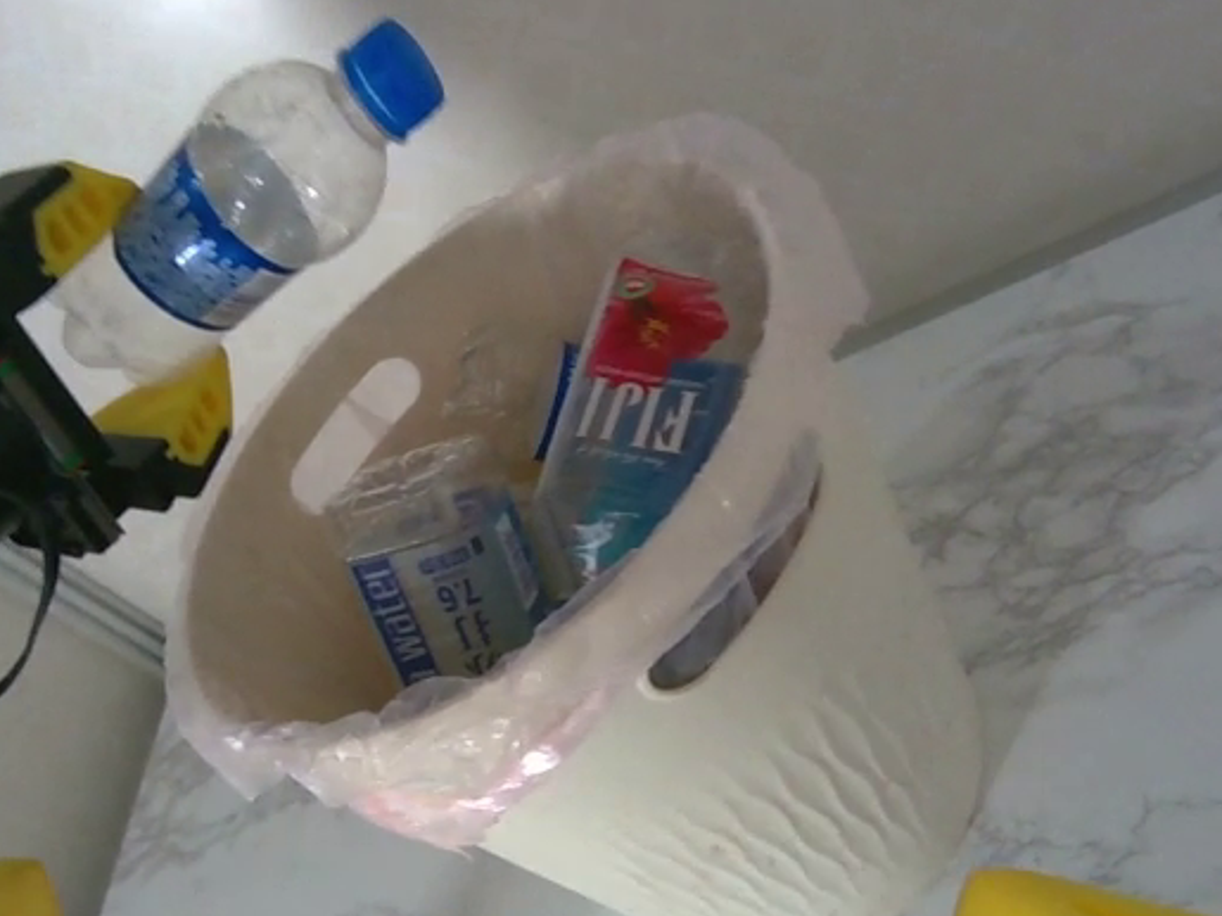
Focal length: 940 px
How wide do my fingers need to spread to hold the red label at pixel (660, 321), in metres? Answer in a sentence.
To fit around the red label at pixel (660, 321), the fingers should spread 0.035 metres.
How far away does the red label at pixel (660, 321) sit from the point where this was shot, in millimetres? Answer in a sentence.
From the lens, the red label at pixel (660, 321) is about 293 millimetres away.
